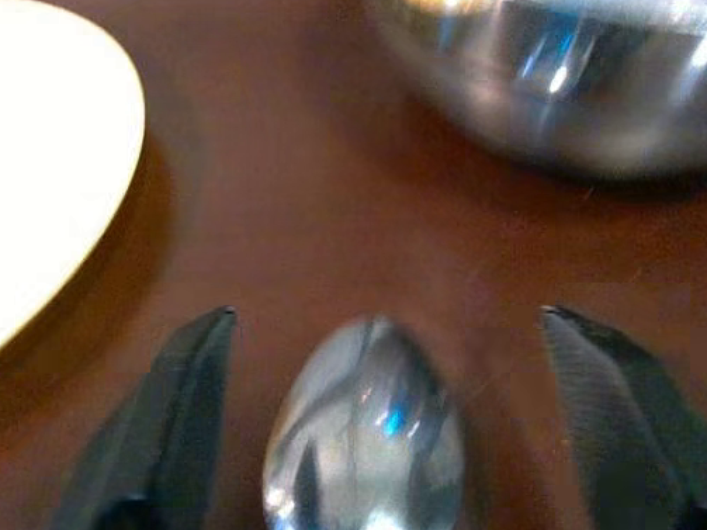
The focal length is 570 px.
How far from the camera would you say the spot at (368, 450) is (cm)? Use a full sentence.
The camera's distance to the spot at (368, 450) comes out to 9.9 centimeters.

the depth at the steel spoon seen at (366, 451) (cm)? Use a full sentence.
The steel spoon seen at (366, 451) appears at a camera distance of 9.9 centimeters.

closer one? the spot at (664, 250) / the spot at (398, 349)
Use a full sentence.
From the camera's viewpoint, the closer of the spot at (664, 250) and the spot at (398, 349) is the spot at (398, 349).

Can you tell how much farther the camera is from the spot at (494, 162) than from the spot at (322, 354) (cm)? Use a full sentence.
The difference in camera distance, the spot at (494, 162) minus the spot at (322, 354), is 5.1 centimeters.

